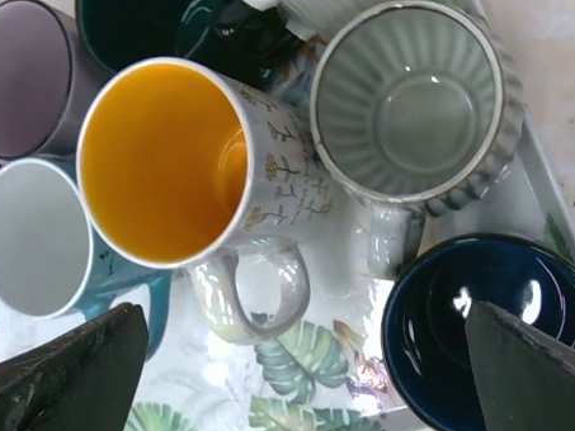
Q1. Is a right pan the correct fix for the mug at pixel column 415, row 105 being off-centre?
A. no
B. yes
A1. B. yes

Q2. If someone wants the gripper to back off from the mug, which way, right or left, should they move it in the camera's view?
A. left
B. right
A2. A. left

